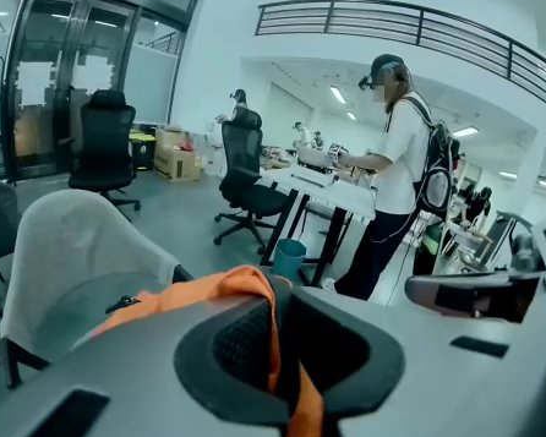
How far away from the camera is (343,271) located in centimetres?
166.5

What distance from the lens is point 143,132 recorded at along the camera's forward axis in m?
2.52

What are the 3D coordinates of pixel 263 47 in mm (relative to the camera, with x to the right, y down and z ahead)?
(-207, -3242, 2655)

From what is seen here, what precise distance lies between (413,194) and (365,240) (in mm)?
356

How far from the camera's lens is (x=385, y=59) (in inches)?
25.94

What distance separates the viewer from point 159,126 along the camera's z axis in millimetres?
2682

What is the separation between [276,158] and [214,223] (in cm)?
392.4

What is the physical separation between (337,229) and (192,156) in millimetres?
2342

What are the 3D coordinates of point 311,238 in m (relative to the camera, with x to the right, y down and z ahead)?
(0.436, 0.228, 2.082)

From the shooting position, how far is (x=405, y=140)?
662 mm

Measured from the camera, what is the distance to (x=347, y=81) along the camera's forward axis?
10.559ft

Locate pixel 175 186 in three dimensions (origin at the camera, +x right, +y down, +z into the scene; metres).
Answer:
(-1.351, -0.419, 2.378)

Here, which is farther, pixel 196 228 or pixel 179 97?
pixel 179 97

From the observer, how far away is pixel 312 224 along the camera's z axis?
2394mm

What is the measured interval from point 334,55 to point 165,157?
3028 mm

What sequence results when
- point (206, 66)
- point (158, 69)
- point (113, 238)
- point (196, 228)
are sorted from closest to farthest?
1. point (113, 238)
2. point (196, 228)
3. point (158, 69)
4. point (206, 66)

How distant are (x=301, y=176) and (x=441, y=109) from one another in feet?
11.13

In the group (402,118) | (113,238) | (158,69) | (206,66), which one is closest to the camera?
(113,238)

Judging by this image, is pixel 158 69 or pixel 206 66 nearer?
pixel 158 69

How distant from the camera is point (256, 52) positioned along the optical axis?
275.8 centimetres

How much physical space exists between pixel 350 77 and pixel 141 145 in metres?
4.11

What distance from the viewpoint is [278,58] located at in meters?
2.66
